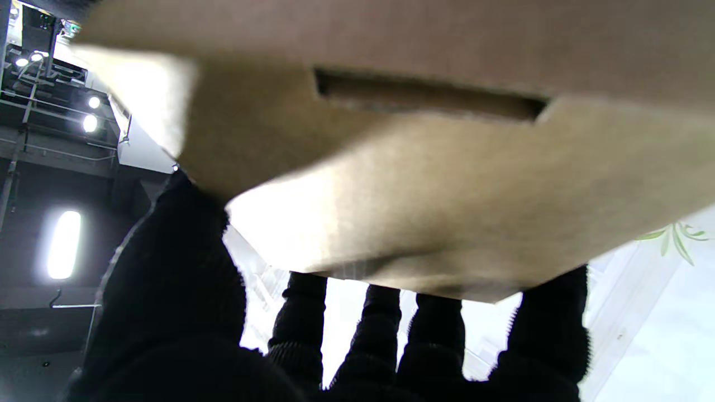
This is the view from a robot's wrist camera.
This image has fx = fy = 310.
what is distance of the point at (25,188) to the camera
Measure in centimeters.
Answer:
321.7 cm.
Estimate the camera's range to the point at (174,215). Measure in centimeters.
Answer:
7.2 cm.
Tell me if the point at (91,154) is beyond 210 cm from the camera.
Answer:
Yes.
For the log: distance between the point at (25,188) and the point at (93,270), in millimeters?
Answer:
1255 mm.
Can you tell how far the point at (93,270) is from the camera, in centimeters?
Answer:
301.5 cm.
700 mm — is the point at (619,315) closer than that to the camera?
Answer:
Yes.
